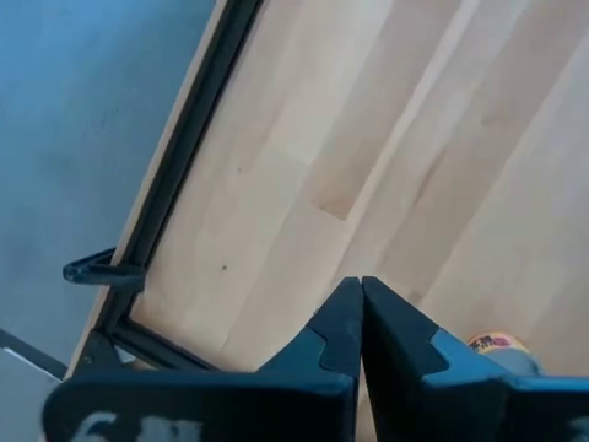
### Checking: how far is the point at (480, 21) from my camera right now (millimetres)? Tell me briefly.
Estimated at 304 millimetres.

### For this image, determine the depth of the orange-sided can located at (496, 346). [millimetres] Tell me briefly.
315 millimetres, roughly.

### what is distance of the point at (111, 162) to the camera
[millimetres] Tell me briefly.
1328 millimetres, roughly.

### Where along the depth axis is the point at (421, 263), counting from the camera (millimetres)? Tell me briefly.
342 millimetres.

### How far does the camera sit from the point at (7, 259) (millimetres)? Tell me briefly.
Roughly 1471 millimetres from the viewpoint.

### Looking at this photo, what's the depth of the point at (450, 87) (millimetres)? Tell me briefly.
It's about 316 millimetres away.

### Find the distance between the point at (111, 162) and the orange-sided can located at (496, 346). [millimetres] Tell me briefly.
approx 1300 millimetres

